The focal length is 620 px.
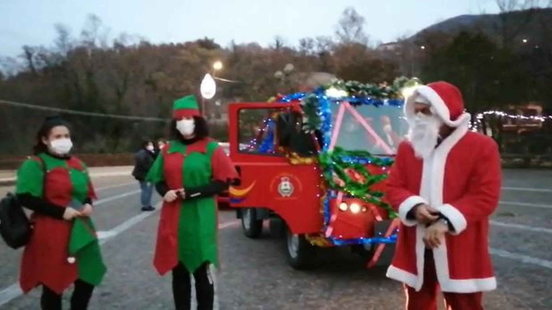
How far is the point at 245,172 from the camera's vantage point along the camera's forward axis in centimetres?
716

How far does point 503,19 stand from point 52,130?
40629 mm

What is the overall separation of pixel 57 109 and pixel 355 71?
2098 cm

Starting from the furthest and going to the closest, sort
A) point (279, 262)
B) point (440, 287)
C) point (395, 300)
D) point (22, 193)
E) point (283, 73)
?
point (283, 73), point (279, 262), point (395, 300), point (22, 193), point (440, 287)

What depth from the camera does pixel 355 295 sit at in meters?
6.21

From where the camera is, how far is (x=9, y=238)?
4.14 metres

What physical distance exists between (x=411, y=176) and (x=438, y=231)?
0.40m

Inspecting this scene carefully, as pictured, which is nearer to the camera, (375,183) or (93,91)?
(375,183)

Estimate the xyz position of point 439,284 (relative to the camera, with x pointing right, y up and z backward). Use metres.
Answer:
(0.89, -0.71, -3.38)

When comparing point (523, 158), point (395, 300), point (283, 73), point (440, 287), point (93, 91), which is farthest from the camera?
point (93, 91)

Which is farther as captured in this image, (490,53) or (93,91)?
(93,91)

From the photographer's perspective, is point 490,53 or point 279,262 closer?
point 279,262

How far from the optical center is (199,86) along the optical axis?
47.9 meters

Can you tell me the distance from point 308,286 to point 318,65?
4593 cm

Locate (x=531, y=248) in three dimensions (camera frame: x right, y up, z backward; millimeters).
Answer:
(3539, -1299, -8562)

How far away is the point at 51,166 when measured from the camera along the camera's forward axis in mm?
4250

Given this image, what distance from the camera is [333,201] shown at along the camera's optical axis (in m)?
6.46

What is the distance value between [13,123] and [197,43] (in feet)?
87.1

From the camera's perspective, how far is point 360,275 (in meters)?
7.15

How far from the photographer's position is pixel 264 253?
28.2 feet

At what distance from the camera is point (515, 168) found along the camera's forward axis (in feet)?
91.1

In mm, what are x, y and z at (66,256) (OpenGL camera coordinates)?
(-1450, -705, -4277)

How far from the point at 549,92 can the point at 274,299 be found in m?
28.3
